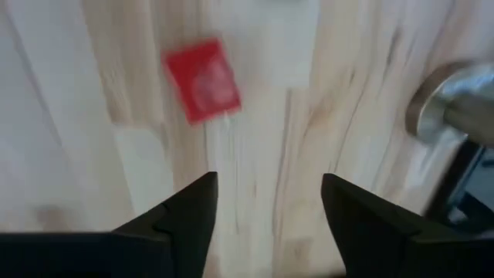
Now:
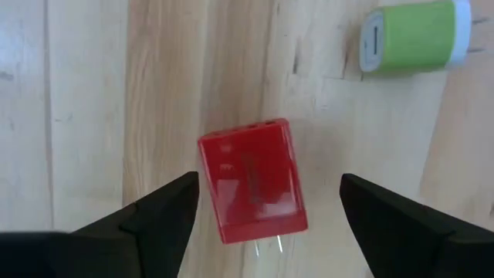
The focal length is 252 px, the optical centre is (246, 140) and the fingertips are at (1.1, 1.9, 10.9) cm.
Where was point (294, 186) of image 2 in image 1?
[232, 86]
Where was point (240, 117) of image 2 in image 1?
[184, 30]
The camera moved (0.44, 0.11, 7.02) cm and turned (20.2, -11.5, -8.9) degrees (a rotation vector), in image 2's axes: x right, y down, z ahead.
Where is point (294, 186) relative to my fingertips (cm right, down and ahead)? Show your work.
In image 1: (232, 86)
Lens distortion: small
With the camera's turn undone = (232, 86) rotated by (-20.2, 11.5, 8.9) degrees = (285, 178)
Disparity in x = 285 - 294 = -9 px, too small to triangulate
Estimated depth ≈ 11.0 cm
Right of the camera = (x - centre x) × depth / focal length = (294 - 246) × 11.0 / 252 = 2.1 cm
Down from the camera = (y - centre y) × depth / focal length = (186 - 140) × 11.0 / 252 = 2.0 cm
Offset = (right, down, depth) - fingertips = (2.1, 2.0, 11.0) - (1.1, 1.9, 10.9) = (1.0, 0.1, 0.1) cm
Would closing now pinch that exact spot? yes
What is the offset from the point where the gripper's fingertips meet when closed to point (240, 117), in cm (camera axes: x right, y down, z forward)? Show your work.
In image 1: (184, 30)
Lens distortion: small, but the point shifts too little to triangulate reliably
Estimated depth ≈ 13.9 cm
Right of the camera = (x - centre x) × depth / focal length = (240 - 246) × 13.9 / 252 = -0.3 cm
Down from the camera = (y - centre y) × depth / focal length = (117 - 140) × 13.9 / 252 = -1.3 cm
Offset = (right, down, depth) - fingertips = (-0.3, -1.3, 13.9) - (1.1, 1.9, 10.9) = (-1.4, -3.2, 3.0) cm
Would closing now pinch that exact spot? no
